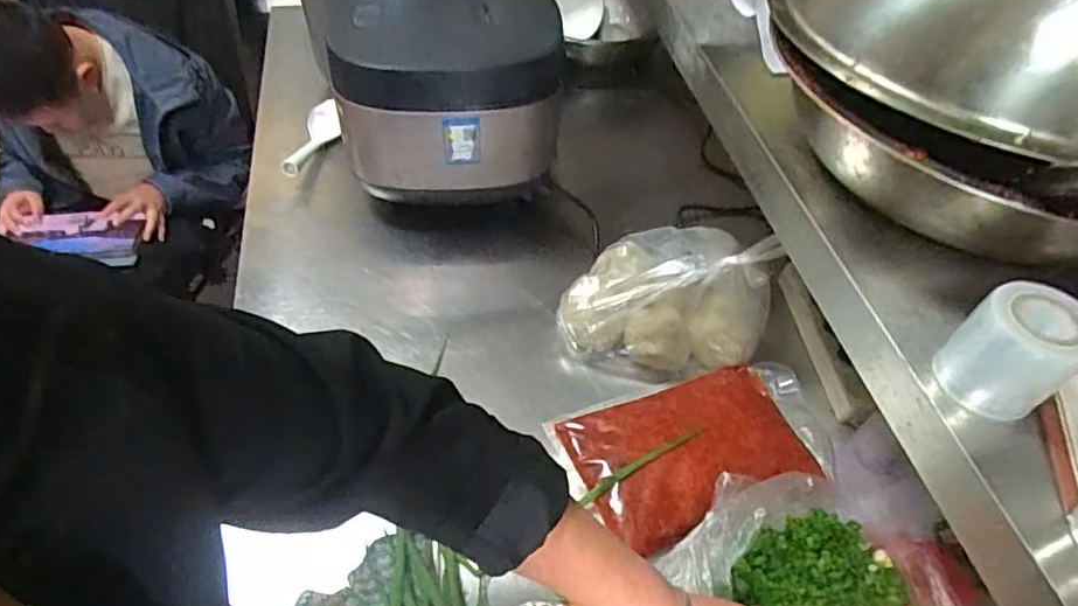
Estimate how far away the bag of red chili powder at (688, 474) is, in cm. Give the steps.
Edge pixels: (594, 508), (787, 418)
Real size ≈ 22.9 cm
Apparent size = √((787 − 594)² + (508 − 418)²) = 213 px
Focal length ≈ 650 px
Distance from the camera = focal length × real size / apparent size = 650 × 22.9 / 213 = 69.9 cm
